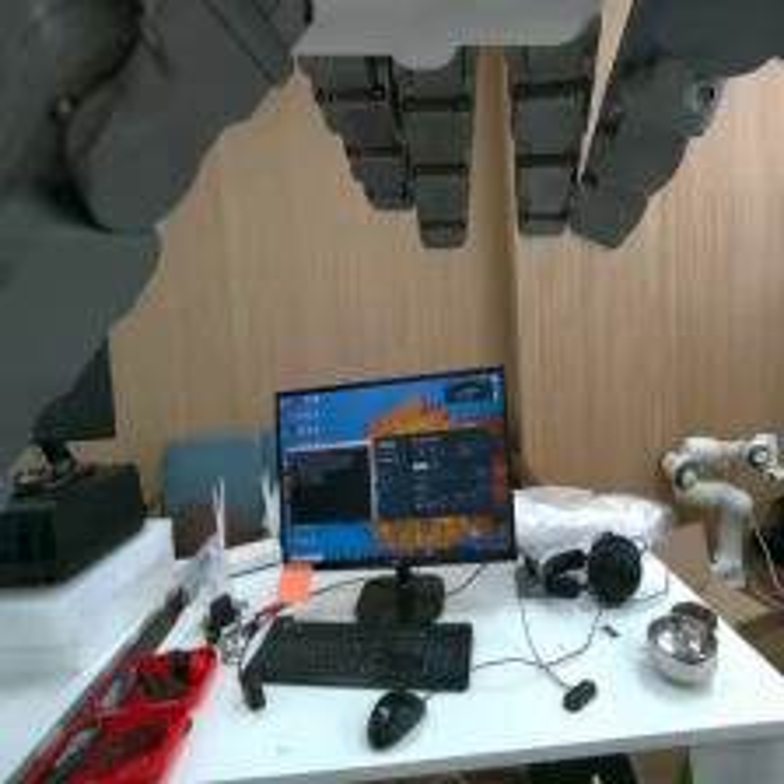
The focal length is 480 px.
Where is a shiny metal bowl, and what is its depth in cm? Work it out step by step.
Pixel: (684, 652)
Edge pixels: (649, 651), (715, 651)
Span in the image = 715 - 649 = 66 px
True span ≈ 10.5 cm
Depth = focal length · true span / span in the image = 480 · 10.5 / 66 = 76.4 cm
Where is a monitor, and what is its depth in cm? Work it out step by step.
Pixel: (397, 474)
Edge pixels: (282, 502), (509, 488)
Span in the image = √((509 - 282)² + (502 - 488)²) = 227 px
True span ≈ 53.2 cm
Depth = focal length · true span / span in the image = 480 · 53.2 / 227 = 112.5 cm
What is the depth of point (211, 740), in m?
0.814
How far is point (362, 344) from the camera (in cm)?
275.3
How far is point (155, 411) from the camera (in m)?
2.780
